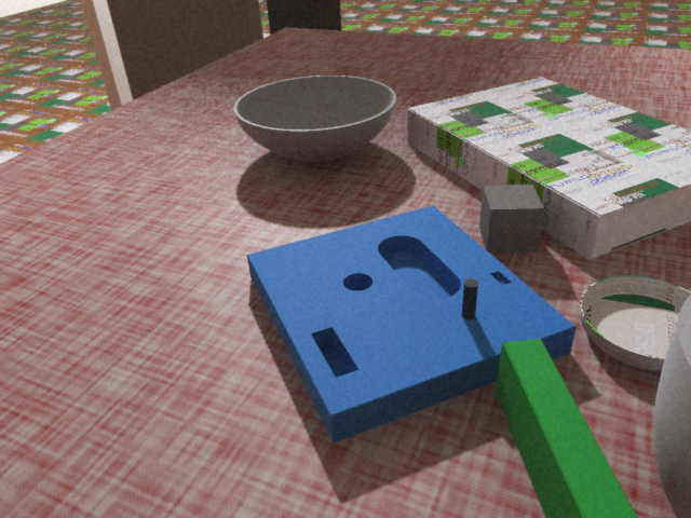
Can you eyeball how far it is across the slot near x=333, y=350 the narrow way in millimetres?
13

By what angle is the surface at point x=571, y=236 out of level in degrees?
90

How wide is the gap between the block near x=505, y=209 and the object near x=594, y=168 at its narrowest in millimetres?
7

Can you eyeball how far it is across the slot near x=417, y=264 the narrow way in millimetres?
31

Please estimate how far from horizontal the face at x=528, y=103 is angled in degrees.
0

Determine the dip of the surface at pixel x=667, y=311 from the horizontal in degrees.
0

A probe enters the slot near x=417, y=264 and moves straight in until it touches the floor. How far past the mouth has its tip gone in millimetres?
13

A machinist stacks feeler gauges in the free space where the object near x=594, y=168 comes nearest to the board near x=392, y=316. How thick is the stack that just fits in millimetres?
67

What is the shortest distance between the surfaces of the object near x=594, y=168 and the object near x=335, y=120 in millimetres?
15

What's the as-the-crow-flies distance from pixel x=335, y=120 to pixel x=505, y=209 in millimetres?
263

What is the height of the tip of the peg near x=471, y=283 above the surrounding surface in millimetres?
22

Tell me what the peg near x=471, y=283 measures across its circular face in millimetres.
7

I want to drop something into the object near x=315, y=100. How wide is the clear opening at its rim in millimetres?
144

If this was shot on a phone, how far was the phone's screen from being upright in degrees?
34

